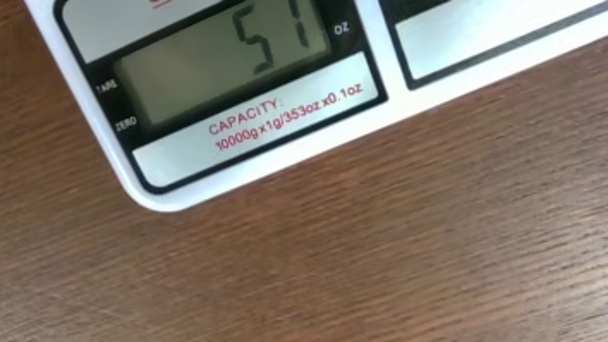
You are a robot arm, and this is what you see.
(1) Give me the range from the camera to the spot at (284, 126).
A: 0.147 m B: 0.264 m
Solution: A
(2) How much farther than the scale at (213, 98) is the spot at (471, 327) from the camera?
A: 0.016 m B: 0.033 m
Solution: B
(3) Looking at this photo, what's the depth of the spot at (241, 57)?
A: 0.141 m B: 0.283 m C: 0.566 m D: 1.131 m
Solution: A
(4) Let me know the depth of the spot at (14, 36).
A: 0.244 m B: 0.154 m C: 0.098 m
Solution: B
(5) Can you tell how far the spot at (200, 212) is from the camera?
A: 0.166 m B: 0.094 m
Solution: A
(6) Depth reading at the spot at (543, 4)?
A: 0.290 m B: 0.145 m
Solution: B
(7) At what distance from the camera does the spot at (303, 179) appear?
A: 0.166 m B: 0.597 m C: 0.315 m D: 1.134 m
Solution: A
